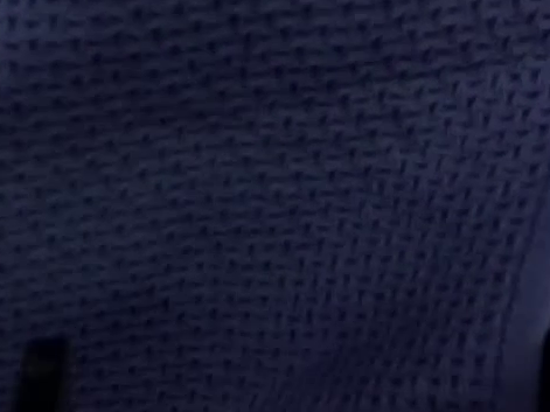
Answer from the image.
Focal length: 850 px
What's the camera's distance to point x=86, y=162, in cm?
roughly 17.1 centimeters
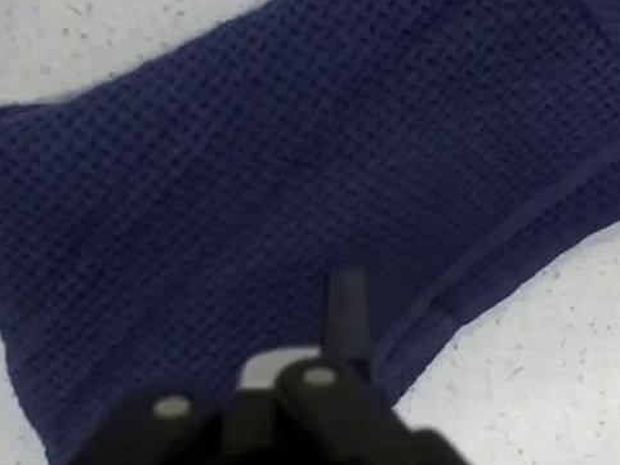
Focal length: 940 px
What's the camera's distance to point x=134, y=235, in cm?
roughly 27.9 centimeters
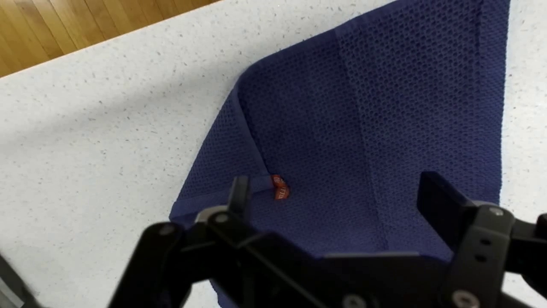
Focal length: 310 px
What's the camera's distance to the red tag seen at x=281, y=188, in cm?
roughly 32.2 centimeters
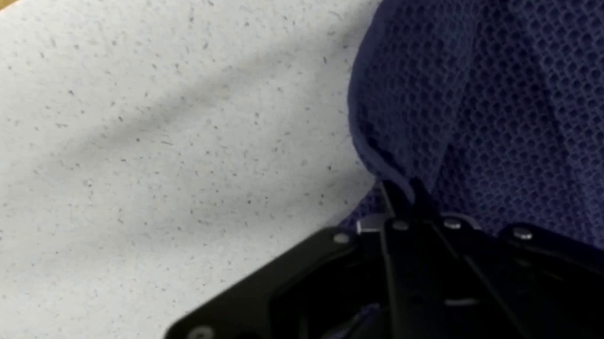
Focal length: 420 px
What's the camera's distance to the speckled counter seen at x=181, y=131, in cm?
roughly 22.4 centimeters
